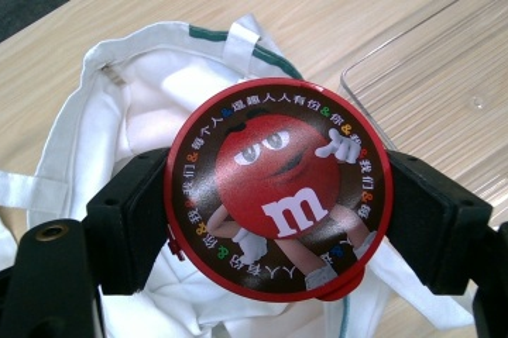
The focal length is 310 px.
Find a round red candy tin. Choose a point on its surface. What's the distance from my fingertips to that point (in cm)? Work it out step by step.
Where the fingertips would meet: pixel (281, 174), depth ≈ 11.2 cm
Round red candy tin: pixel (278, 190), depth ≈ 8.6 cm
Ahead = object depth − fingertip depth = 8.6 − 11.2 = -2.6 cm
Right of the fingertips ≈ -0.3 cm
Down from the fingertips ≈ 0.4 cm
Distance = √(ahead² + right² + down²) = √((-2.6)² + (-0.3)² + 0.4²) = 2.6 cm
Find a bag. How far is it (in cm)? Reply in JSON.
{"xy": [130, 111], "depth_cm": 29.5}
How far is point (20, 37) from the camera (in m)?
0.348
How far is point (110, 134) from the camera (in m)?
0.268
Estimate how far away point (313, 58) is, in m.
0.316
